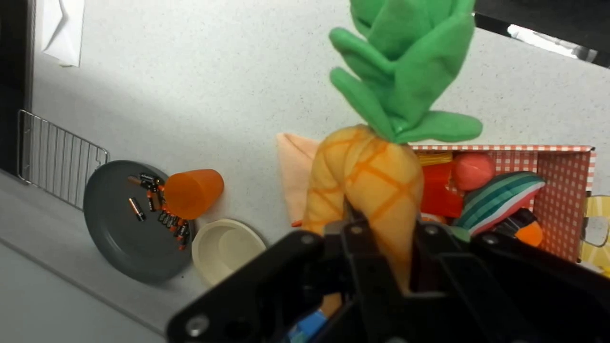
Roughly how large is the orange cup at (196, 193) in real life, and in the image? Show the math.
True size ~ 9.7 cm
Edges: (164, 200), (223, 188)
Apparent size = sqrt((223 - 164)**2 + (200 - 188)**2) = 60 px
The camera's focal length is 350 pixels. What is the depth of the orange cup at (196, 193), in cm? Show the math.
Distance from the camera = focal length * true size / apparent size = 350 * 9.7 / 60 = 56.6 cm
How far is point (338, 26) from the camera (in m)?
0.497
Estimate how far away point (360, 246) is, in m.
0.116
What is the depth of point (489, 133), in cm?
47.2
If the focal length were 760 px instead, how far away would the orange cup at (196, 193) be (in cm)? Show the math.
Distance from the camera = focal length * true size / apparent size = 760 * 9.7 / 60 = 122.9 cm
